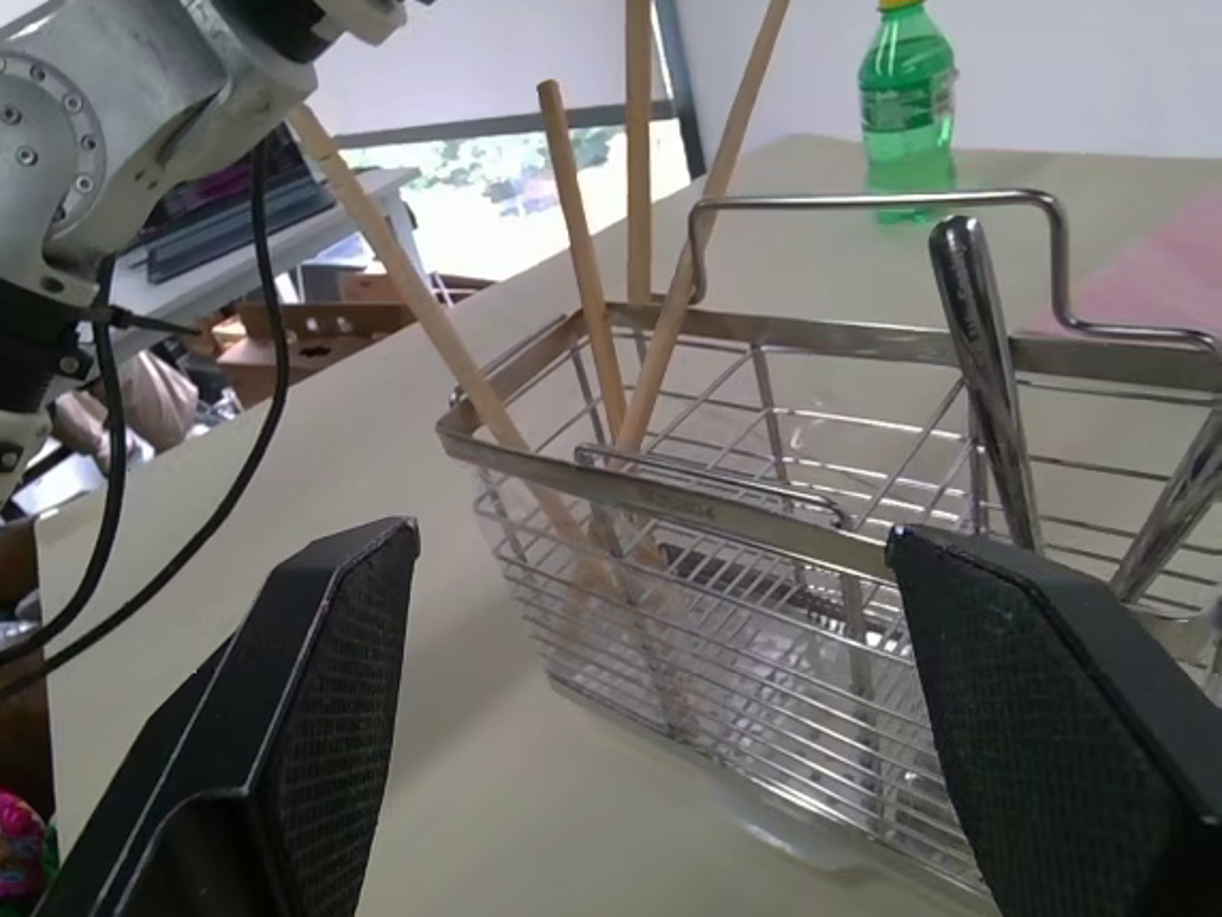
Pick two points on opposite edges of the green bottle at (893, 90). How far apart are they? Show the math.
True span ~ 6.2 cm
Edges: (862, 90), (953, 90)
Span in the image = 953 - 862 = 91 px
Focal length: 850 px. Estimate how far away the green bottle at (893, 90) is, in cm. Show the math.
Distance from the camera = focal length * true span / span in the image = 850 * 6.2 / 91 = 57.9 cm
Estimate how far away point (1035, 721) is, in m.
0.070
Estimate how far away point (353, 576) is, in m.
0.079
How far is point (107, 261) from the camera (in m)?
0.269
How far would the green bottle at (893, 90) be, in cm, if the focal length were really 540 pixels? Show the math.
Distance from the camera = focal length * true span / span in the image = 540 * 6.2 / 91 = 36.8 cm
